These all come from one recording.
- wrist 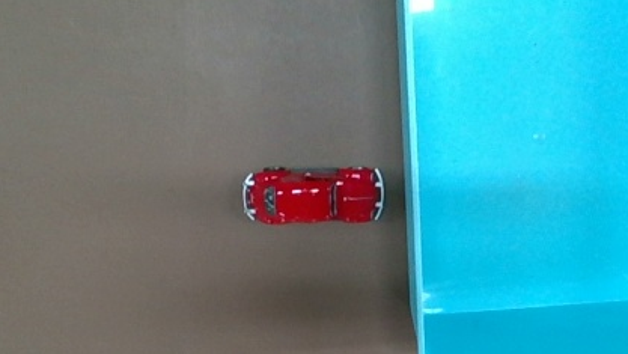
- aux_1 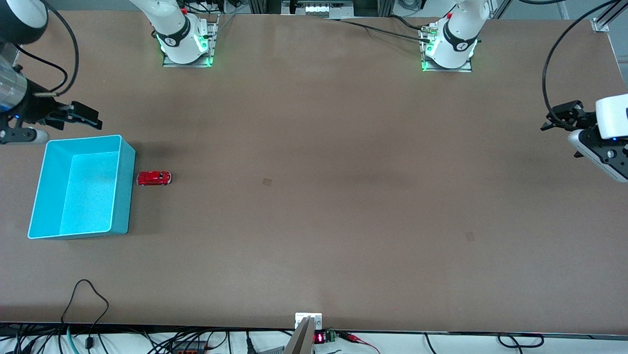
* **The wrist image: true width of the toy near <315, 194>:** 5 centimeters
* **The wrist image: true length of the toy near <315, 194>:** 11 centimeters
